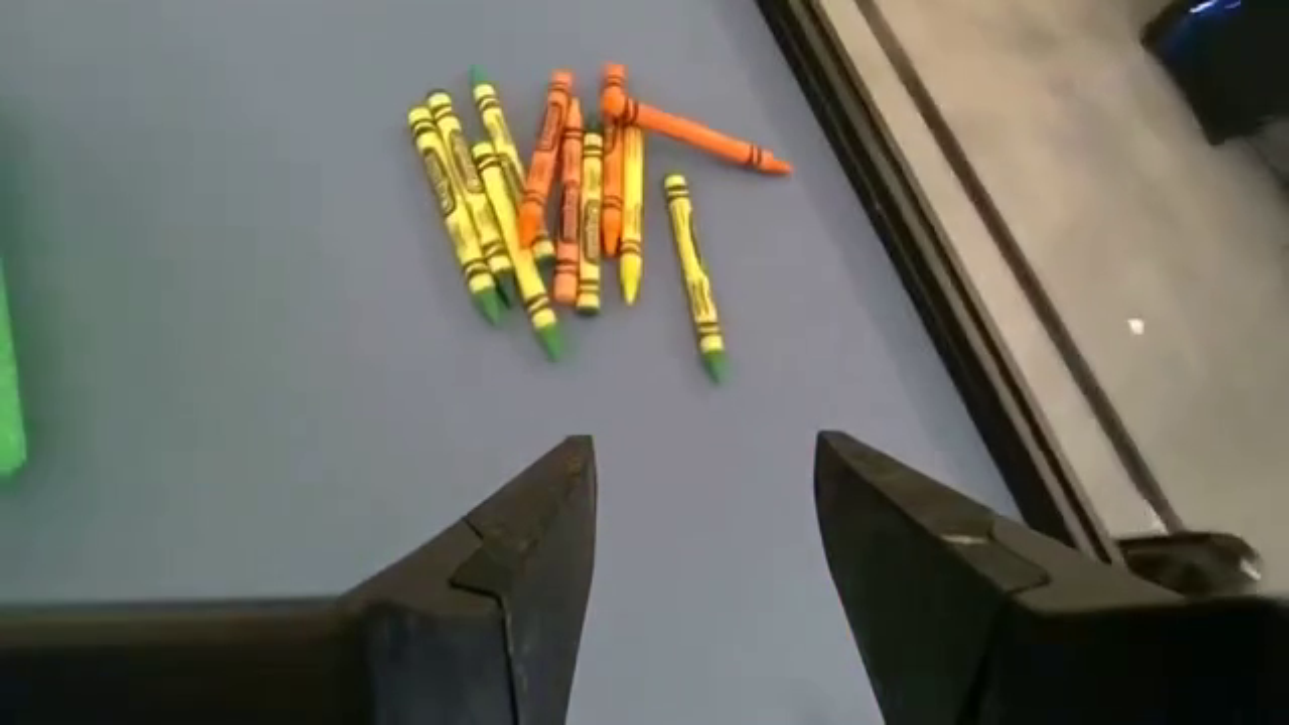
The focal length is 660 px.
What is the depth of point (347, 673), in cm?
3.5
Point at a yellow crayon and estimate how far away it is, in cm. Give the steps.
Position in the image: (673, 184)
Edges: (673, 173), (719, 382)
Apparent size = sqrt((719 - 673)^2 + (382 - 173)^2) = 214 px
Actual size: about 8.9 cm
Distance from the camera = focal length * actual size / apparent size = 660 * 8.9 / 214 = 27.4 cm
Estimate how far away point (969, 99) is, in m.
1.74
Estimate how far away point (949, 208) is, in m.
1.57
